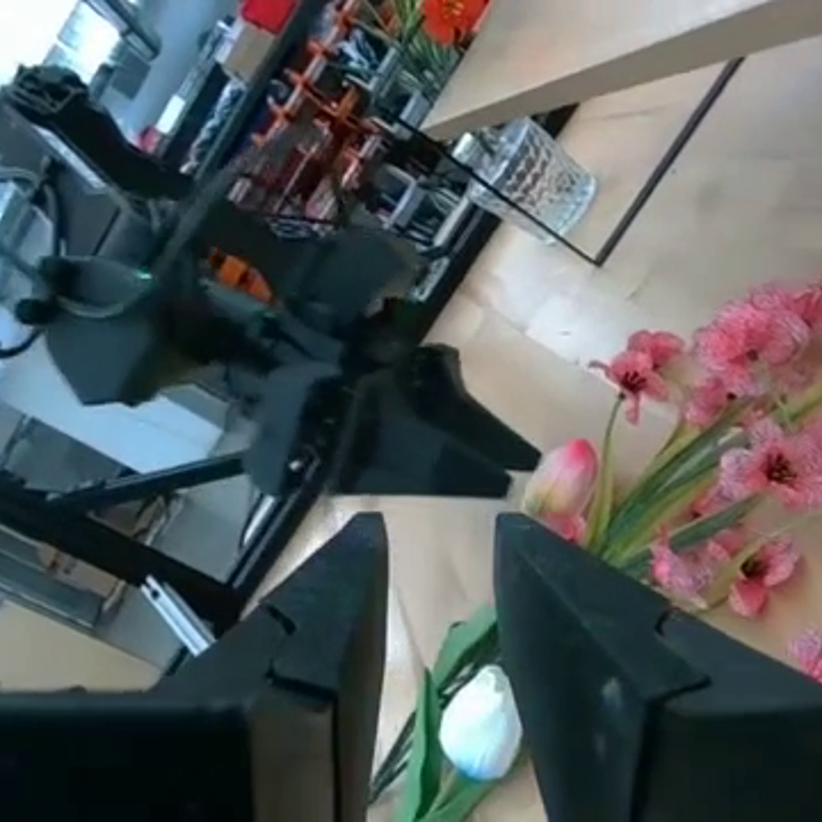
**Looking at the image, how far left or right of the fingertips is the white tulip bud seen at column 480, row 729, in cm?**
right: 3.6 cm

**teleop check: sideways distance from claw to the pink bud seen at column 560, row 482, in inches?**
right: 3.4 in

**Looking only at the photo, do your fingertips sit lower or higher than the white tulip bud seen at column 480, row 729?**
higher

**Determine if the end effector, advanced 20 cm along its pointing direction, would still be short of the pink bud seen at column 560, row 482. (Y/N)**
Y

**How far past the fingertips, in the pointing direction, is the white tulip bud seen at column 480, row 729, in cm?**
13.8 cm

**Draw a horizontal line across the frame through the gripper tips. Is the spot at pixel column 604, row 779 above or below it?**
below

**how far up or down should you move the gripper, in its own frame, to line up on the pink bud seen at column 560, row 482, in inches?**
down: 4.2 in

